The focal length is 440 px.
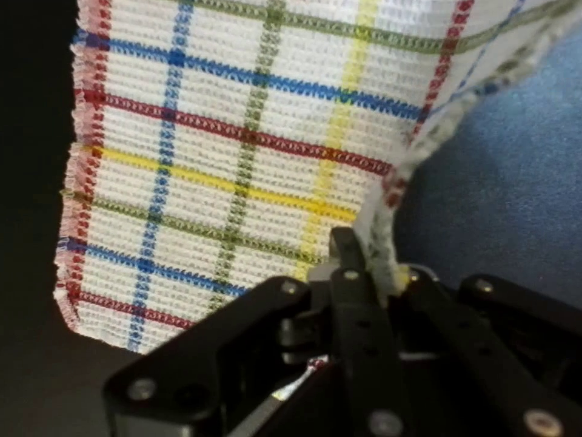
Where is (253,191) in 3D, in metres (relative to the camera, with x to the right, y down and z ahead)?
(-0.020, -0.014, 0.231)

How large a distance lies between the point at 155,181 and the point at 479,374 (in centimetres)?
19.4

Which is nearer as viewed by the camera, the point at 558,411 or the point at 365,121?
the point at 558,411

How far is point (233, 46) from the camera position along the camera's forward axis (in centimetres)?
21.8

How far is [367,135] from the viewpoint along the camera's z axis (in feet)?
0.715

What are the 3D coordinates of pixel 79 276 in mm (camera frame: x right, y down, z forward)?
(-123, 34, 254)

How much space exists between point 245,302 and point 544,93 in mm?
173

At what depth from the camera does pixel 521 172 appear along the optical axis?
21.3 cm

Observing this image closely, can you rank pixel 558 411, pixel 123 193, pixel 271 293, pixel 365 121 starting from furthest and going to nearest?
pixel 123 193 → pixel 365 121 → pixel 271 293 → pixel 558 411

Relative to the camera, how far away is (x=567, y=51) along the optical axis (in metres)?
0.199

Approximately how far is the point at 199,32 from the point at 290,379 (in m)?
0.172

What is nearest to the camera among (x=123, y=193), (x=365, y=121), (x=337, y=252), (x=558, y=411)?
(x=558, y=411)

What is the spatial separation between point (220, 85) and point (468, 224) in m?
0.141

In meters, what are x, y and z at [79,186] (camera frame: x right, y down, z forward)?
(-0.117, -0.018, 0.242)

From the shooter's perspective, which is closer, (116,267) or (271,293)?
(271,293)

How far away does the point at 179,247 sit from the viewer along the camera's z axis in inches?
9.56

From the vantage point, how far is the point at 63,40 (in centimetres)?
22.8

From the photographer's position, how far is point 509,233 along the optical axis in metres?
0.220

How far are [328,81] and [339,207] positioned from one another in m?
0.062

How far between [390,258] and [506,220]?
106 millimetres

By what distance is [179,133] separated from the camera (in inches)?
9.02

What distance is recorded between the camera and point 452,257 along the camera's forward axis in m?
0.226

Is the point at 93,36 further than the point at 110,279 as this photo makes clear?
No
